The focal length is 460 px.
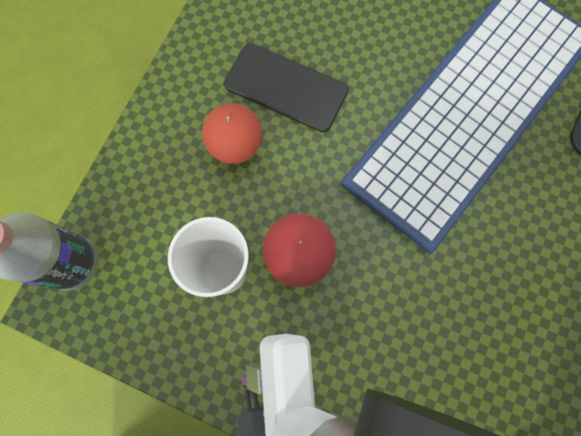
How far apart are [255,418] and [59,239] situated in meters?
0.244

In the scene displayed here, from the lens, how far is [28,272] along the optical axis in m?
0.411

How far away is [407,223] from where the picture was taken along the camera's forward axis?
1.713 ft

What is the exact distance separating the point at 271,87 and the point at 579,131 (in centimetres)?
37.2

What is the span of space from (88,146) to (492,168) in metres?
1.241

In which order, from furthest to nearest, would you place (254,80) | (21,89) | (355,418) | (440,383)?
1. (21,89)
2. (254,80)
3. (440,383)
4. (355,418)

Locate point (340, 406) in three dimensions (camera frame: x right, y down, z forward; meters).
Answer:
(0.052, 0.199, 0.489)

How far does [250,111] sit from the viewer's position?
1.689 ft

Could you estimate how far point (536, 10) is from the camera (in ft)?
1.920

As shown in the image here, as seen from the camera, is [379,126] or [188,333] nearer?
[188,333]

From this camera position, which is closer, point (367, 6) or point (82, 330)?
point (82, 330)

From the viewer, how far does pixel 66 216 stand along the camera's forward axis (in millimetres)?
536

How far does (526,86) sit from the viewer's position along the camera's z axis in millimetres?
561

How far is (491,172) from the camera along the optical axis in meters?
0.537

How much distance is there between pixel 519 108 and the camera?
1.814 feet

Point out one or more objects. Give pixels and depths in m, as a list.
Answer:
- phone (286, 87): 0.568 m
- keyboard (465, 118): 0.549 m

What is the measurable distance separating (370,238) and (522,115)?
0.772ft

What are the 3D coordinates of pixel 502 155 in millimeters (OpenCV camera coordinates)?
(247, -73, 542)
